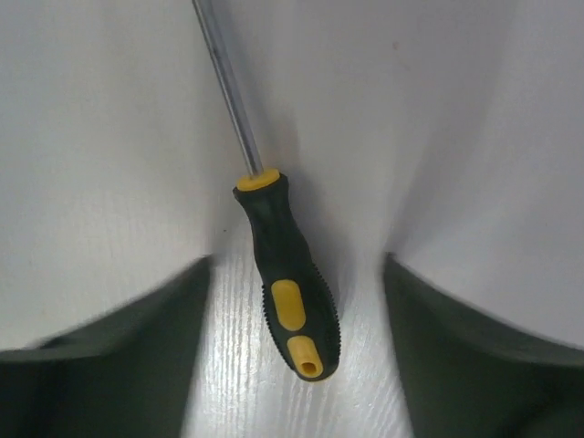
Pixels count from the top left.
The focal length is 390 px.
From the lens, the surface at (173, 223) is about 14.7 centimeters away.
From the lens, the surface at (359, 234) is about 14.3 centimeters away.
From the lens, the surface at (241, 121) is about 12.5 centimeters away.
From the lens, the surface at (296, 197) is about 13.7 centimeters away.
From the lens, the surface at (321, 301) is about 14.3 centimeters away.
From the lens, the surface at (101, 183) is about 14.0 centimeters away.
